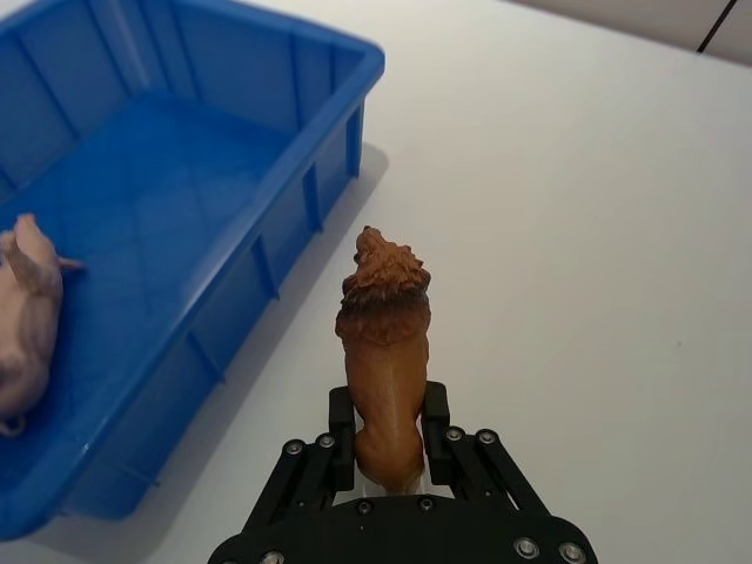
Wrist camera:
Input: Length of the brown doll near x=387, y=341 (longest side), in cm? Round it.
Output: 8 cm.
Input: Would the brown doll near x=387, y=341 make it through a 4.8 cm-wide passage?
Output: Yep.
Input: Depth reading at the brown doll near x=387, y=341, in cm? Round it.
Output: 16 cm.
